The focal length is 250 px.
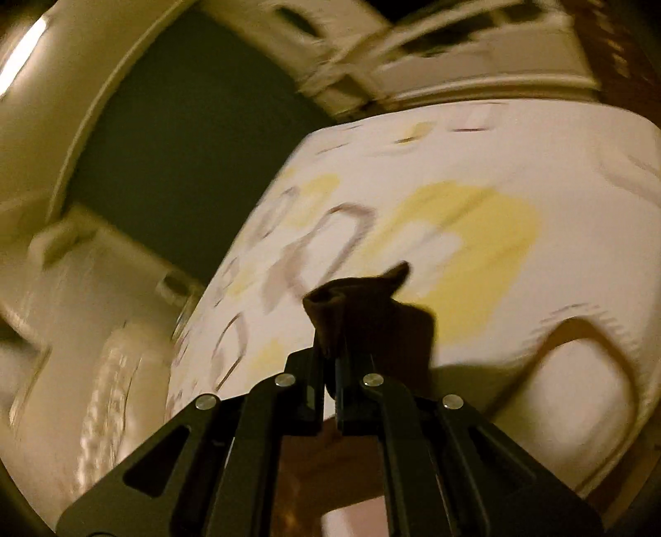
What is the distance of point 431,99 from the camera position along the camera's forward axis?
4.049ft

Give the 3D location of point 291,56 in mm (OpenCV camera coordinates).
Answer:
(-442, -2347, 2086)

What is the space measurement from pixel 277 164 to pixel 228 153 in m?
0.574

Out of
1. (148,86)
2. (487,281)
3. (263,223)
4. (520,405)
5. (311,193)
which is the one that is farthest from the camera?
(148,86)

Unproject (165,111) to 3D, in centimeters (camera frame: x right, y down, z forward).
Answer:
(-184.3, -174.1, 198.8)

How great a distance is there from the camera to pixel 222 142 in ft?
7.813

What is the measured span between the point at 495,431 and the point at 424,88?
67.53 inches

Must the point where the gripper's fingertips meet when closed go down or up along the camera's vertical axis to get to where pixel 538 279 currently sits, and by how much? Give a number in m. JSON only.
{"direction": "up", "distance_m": 0.026}

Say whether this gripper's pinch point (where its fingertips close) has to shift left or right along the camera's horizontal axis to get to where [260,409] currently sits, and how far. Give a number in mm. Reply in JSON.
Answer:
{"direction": "left", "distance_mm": 22}

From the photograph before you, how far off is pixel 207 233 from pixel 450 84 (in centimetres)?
278.3

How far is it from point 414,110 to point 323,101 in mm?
2280

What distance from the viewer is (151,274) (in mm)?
2603

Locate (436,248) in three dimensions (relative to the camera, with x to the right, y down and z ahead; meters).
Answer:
(0.131, -0.025, 0.299)

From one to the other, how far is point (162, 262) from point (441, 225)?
3.304 m

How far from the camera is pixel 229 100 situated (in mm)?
2205

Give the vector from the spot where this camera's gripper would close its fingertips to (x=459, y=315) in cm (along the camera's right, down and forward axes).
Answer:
(13.0, 1.2, 10.5)

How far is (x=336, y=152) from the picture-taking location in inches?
30.72

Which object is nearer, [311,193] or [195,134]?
[311,193]

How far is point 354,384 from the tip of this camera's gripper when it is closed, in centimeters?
4.9

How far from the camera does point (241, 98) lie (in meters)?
2.239

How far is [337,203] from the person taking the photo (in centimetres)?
57.7

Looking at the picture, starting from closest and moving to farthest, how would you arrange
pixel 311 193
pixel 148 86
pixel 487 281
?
pixel 487 281 → pixel 311 193 → pixel 148 86

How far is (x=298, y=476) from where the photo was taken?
268mm

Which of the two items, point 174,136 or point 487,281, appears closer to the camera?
point 487,281

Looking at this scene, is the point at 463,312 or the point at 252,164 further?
the point at 252,164

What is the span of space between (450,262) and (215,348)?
0.837 m

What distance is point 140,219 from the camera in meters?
2.403
